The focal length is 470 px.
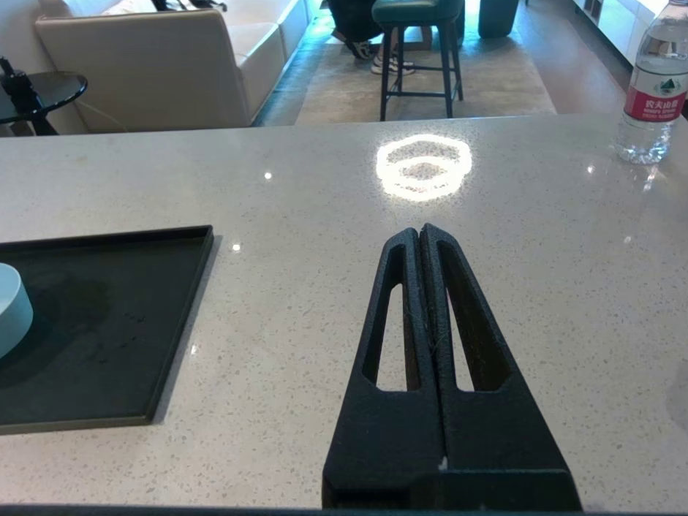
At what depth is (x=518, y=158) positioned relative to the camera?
2.007 ft

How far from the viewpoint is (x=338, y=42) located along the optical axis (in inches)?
126.84

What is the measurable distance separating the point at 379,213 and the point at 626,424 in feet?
1.089

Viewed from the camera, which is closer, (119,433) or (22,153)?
(119,433)

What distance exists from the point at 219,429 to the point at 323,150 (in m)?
0.431

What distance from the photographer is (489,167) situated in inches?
23.80

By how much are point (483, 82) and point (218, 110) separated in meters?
1.495

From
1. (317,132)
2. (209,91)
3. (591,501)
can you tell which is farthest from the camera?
(209,91)

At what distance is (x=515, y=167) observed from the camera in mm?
597

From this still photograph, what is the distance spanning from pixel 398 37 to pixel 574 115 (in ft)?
6.511

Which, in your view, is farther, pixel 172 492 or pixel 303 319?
pixel 303 319

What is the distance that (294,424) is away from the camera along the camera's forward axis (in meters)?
0.365

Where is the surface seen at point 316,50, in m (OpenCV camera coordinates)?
(-0.184, -1.385, 3.169)

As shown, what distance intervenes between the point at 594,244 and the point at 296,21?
273.0 centimetres

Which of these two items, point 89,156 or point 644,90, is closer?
point 644,90

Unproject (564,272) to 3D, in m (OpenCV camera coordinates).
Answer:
(0.218, 0.015, 0.450)

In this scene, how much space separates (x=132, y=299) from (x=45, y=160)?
41.0cm

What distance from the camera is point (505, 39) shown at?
3.179 meters

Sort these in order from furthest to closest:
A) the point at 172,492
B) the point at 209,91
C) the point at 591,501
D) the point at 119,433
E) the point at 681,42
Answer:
the point at 209,91 > the point at 681,42 > the point at 119,433 > the point at 172,492 > the point at 591,501

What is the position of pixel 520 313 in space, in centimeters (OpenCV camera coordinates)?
(16.1, 5.2, 41.8)

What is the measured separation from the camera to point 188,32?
1.934m

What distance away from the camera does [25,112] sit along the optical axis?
1647 mm

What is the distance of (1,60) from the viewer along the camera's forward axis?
5.423 ft
